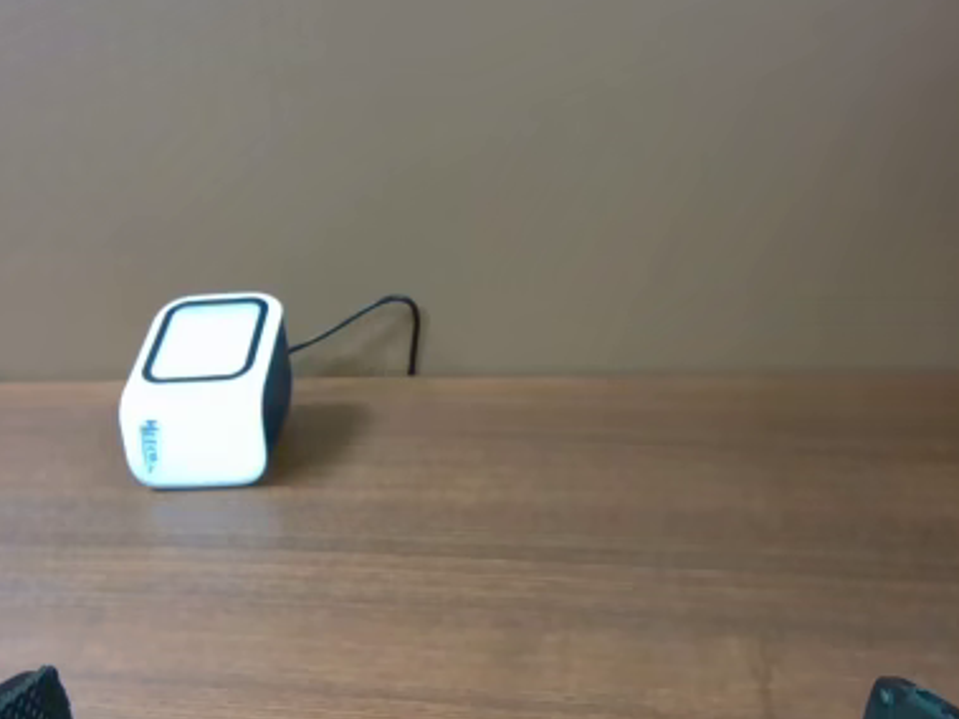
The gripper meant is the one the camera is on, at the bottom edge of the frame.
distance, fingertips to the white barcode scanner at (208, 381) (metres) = 0.432
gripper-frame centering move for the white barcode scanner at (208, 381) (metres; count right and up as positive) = [-0.156, -0.117]
